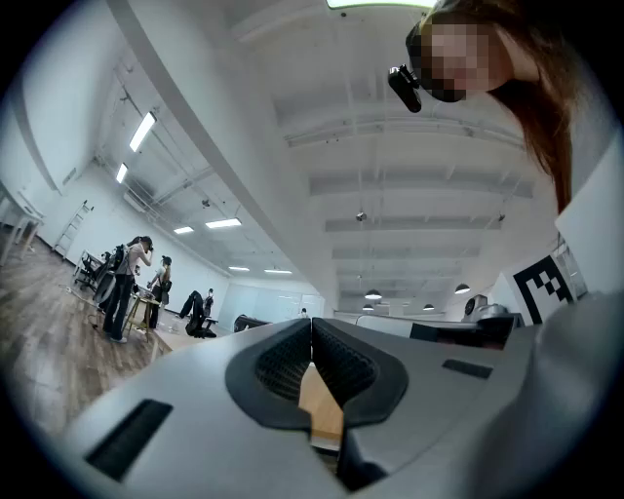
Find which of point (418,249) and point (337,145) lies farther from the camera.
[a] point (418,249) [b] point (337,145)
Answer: [a] point (418,249)
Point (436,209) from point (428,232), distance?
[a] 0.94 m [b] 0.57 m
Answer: [a] 0.94 m
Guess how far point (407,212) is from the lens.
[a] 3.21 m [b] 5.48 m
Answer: [a] 3.21 m
